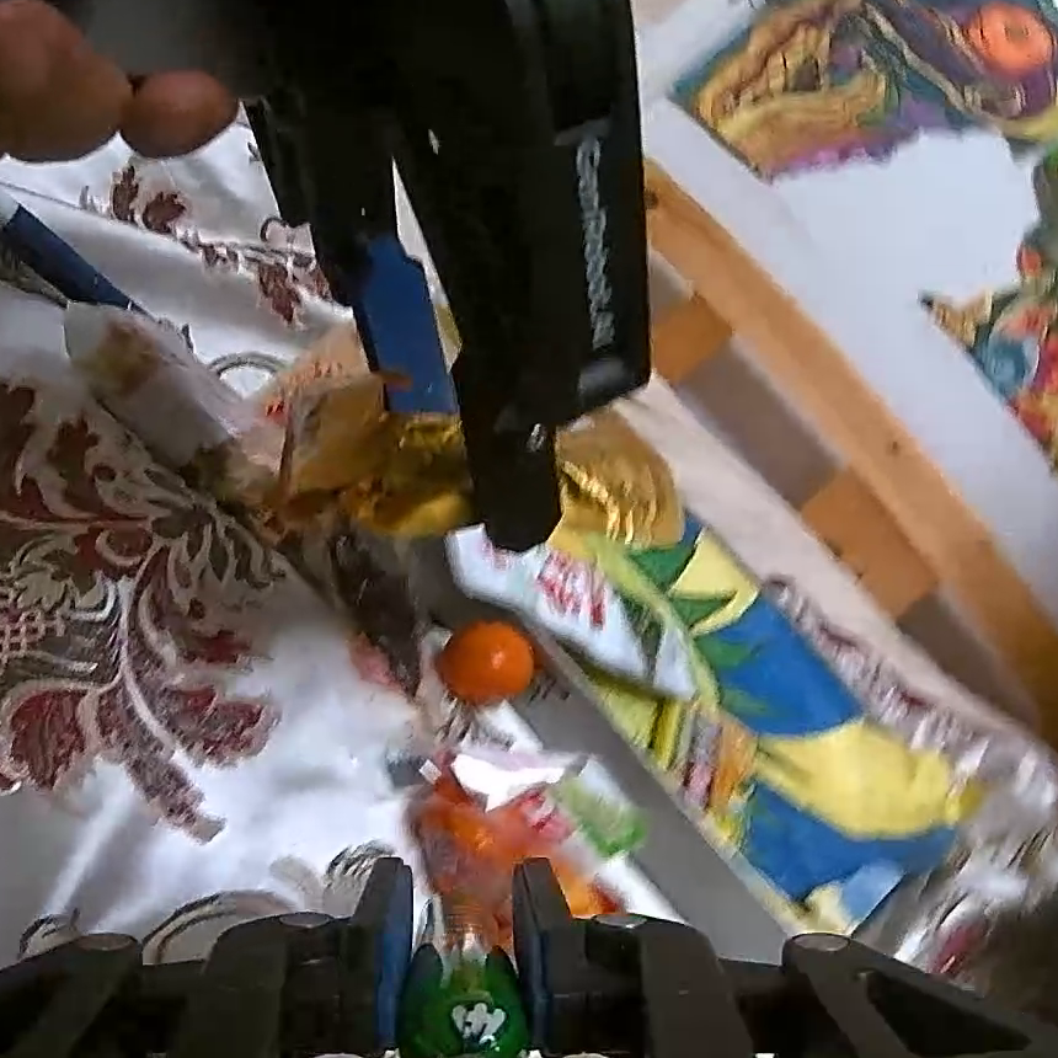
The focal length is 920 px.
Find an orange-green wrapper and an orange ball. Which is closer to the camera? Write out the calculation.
Orange-green wrapper: pixel (527, 807), depth ≈ 29.3 cm
Orange ball: pixel (490, 663), depth ≈ 33.0 cm
Comparison: 29.3 < 33.0
Closer: orange-green wrapper
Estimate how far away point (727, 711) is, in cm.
47.7
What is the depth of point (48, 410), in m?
0.28
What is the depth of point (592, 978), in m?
0.10
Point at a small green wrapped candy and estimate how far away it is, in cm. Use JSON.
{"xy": [465, 1032], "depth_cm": 10.4}
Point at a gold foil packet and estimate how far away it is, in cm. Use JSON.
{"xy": [402, 463], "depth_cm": 19.7}
